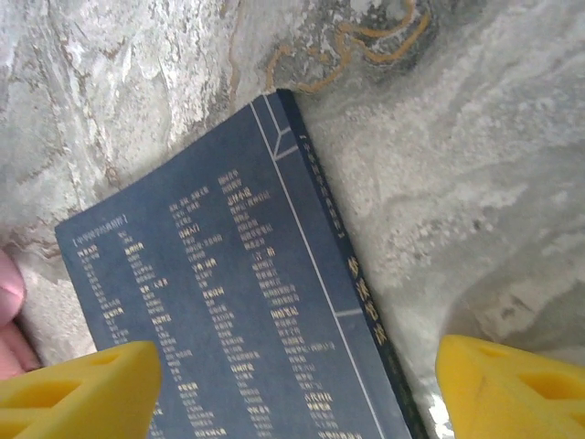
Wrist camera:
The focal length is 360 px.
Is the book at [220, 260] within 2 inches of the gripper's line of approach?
yes
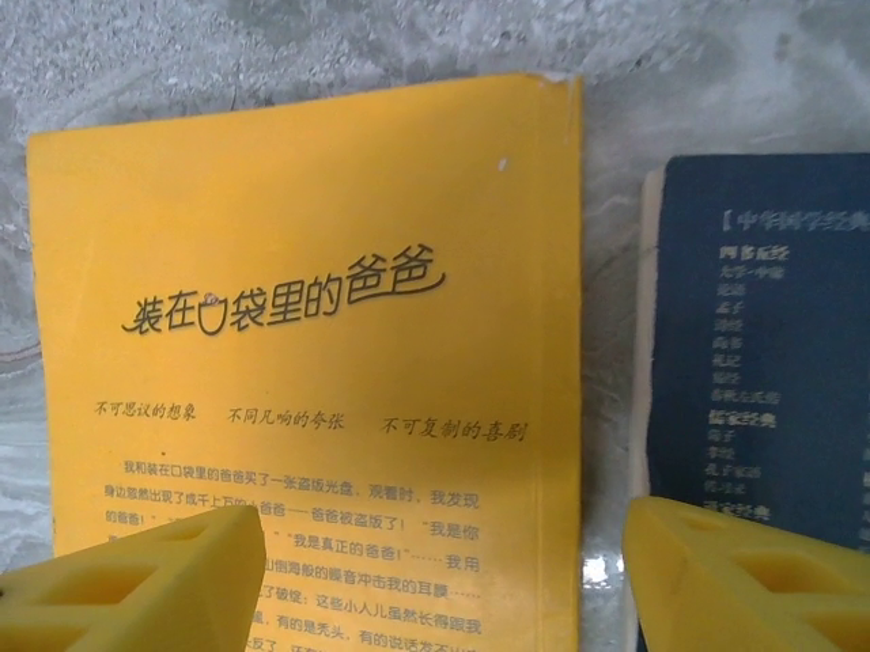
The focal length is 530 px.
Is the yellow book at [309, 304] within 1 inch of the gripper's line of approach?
no
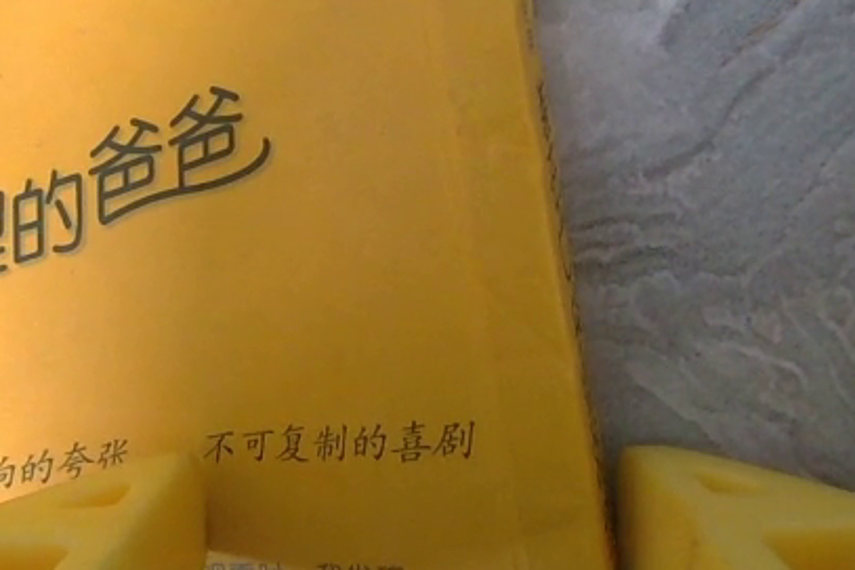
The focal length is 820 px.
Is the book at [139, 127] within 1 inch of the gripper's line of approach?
no
